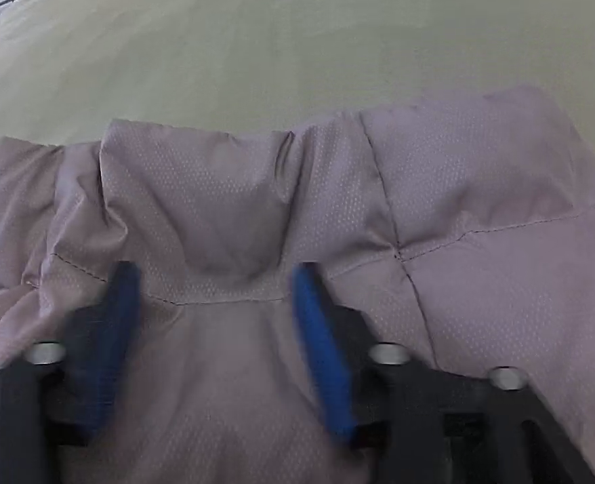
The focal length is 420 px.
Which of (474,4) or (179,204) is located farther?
(474,4)

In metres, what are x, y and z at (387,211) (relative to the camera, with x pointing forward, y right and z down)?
(0.156, 0.034, -0.011)

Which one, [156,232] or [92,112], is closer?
[156,232]

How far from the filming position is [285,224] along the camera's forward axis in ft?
0.50

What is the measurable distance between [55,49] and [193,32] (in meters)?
0.20

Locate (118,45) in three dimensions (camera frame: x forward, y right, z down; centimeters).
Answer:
(37.6, -18.4, -20.5)

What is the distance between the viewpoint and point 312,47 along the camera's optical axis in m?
0.31

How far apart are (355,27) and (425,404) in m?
0.33

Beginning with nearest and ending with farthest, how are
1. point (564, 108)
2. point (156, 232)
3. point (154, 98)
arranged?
1. point (156, 232)
2. point (564, 108)
3. point (154, 98)

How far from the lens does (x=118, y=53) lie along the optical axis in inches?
14.29

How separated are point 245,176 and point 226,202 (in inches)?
0.46

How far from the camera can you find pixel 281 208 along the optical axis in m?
0.15

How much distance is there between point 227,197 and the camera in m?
0.15

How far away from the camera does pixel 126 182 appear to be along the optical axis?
14.4 cm

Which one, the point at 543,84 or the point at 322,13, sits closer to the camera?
the point at 543,84

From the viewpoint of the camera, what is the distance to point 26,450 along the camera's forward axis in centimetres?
5.0

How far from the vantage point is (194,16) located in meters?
0.39

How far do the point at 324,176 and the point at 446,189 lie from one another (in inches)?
1.87

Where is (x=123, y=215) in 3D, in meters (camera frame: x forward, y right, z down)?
(0.142, -0.062, -0.008)

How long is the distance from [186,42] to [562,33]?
35.7cm

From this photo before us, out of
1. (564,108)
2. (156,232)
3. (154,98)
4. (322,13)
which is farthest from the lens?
(322,13)

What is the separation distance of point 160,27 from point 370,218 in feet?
1.19

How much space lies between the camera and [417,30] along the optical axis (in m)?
0.31
